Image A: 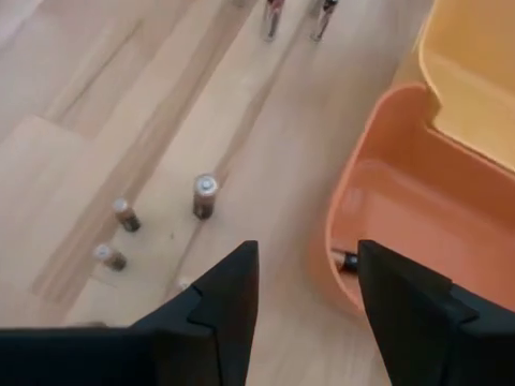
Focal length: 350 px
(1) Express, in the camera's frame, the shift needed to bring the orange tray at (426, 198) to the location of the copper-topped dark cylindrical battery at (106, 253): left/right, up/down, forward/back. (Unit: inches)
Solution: left: 7.9; down: 1.0; back: 3.8
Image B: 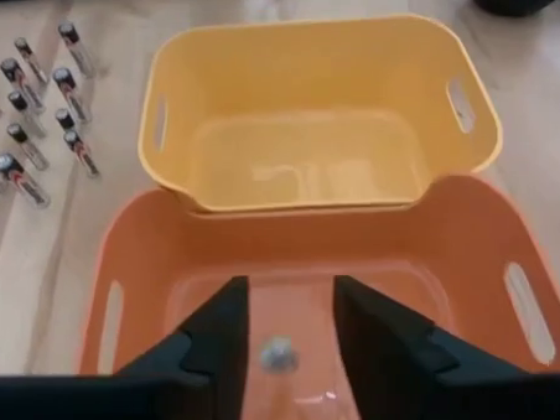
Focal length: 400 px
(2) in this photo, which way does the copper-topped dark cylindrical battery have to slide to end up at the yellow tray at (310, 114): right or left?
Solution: right
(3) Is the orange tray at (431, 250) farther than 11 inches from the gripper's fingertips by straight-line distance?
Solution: nope
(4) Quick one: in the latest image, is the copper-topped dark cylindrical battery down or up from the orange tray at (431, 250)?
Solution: up
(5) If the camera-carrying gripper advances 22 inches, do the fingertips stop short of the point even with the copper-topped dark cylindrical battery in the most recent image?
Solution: nope
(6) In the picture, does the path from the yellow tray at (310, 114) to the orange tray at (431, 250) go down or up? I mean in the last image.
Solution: down
